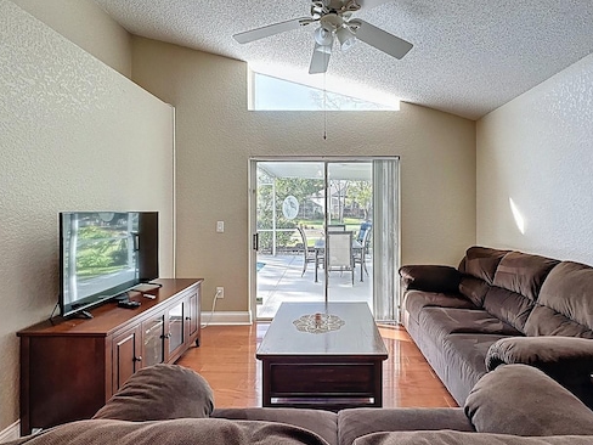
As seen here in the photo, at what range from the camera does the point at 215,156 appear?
5100mm

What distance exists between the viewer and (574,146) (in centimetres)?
302

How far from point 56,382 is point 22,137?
145cm

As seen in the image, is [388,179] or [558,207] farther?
[388,179]

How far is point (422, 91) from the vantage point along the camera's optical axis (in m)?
4.45

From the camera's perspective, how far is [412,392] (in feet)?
10.4

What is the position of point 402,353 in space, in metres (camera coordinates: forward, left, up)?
(4.02, -1.02, -1.24)

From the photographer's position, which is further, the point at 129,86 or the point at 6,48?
the point at 129,86

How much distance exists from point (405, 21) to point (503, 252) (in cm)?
241

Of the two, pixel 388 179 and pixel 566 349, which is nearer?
pixel 566 349

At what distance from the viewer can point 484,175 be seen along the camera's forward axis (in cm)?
483

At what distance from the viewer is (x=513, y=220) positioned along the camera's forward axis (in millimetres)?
4118

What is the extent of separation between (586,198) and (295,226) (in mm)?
3202

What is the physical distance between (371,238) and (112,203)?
2.88 metres

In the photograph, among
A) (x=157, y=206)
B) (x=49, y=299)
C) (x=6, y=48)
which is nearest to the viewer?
(x=6, y=48)

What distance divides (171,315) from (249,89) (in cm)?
280

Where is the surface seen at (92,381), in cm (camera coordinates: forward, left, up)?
(259, 118, -92)

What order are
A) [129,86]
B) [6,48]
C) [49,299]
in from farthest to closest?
[129,86]
[49,299]
[6,48]

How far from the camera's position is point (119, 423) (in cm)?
80

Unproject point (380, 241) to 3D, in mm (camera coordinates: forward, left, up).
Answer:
(5139, -1043, -228)

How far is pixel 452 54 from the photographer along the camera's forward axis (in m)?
3.35

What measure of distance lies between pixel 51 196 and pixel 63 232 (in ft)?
1.16

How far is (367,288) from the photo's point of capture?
526 centimetres
